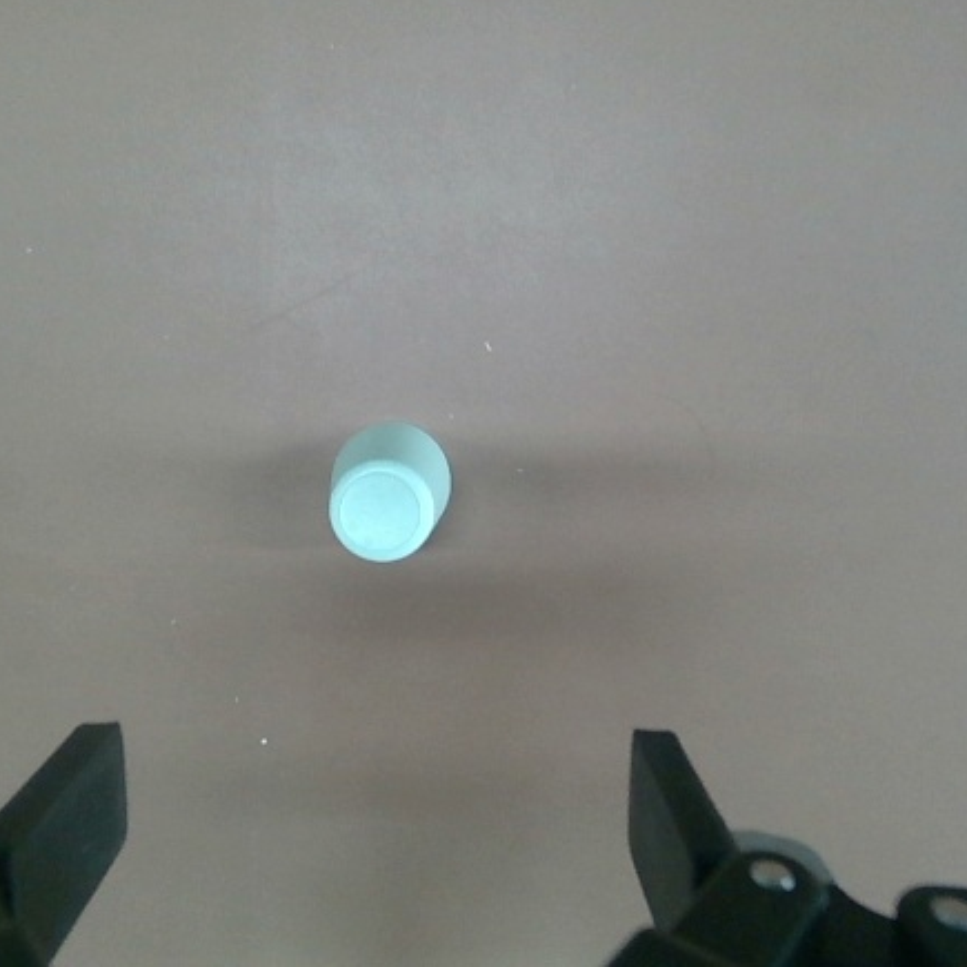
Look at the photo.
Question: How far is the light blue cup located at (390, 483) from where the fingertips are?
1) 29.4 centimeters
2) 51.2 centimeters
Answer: 1

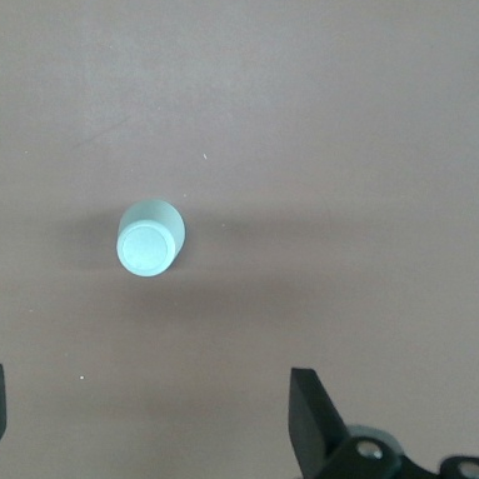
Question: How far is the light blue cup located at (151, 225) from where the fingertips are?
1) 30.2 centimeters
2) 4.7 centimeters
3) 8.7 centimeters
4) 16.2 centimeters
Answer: 1

